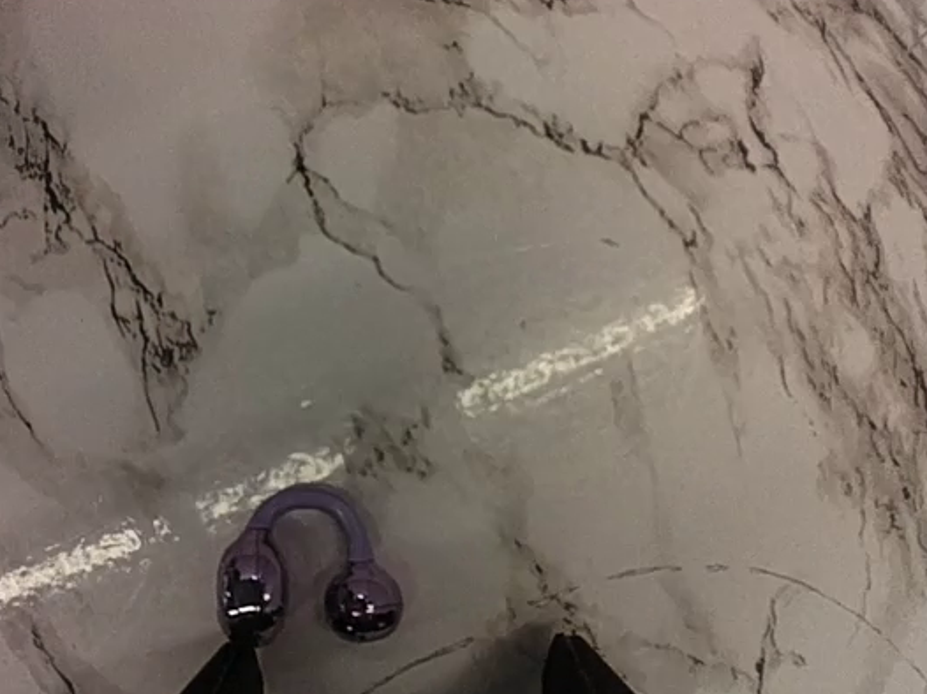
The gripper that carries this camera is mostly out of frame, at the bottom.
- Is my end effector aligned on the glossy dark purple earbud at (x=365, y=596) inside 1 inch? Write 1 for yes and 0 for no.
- 1
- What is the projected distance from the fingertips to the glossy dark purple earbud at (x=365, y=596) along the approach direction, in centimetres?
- 0.7 centimetres.
